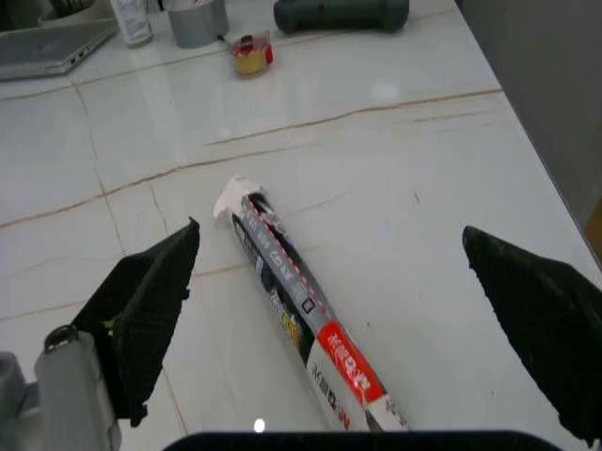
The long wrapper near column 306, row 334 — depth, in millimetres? The depth is 174 millimetres.
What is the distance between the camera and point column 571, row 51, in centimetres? Point column 571, row 51 sits about 54.5 centimetres away.
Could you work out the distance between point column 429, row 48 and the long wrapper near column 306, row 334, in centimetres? Just about 37.8 centimetres.
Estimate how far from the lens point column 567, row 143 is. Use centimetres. Around 56.5 centimetres.
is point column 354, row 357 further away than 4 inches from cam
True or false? true
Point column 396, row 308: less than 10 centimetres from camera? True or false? false
